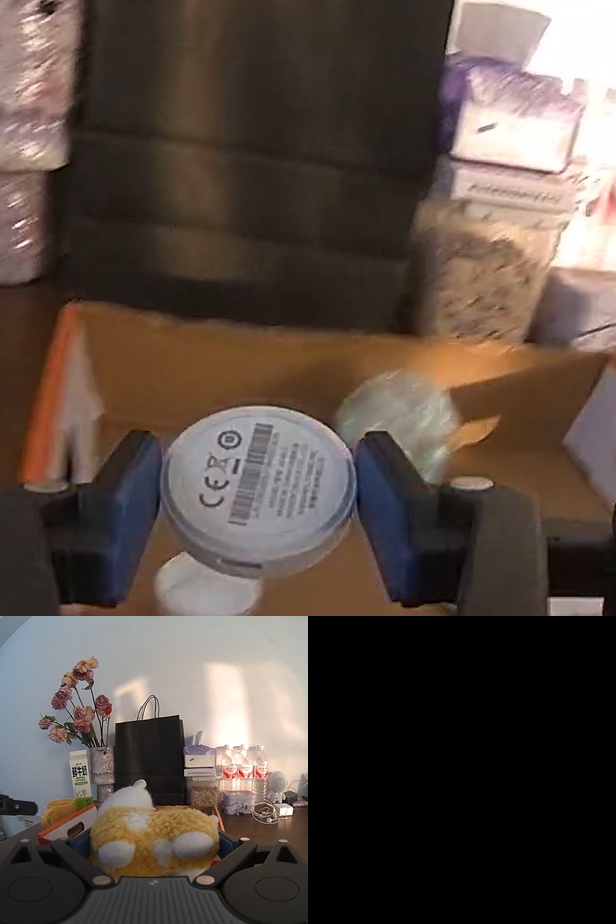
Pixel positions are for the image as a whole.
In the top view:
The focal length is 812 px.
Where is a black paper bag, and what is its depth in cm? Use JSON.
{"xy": [268, 116], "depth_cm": 58.1}
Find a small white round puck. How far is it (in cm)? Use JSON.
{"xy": [257, 484], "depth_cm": 13.0}
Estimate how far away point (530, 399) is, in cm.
47.0
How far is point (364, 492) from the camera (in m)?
0.13
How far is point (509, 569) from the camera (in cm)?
8.0
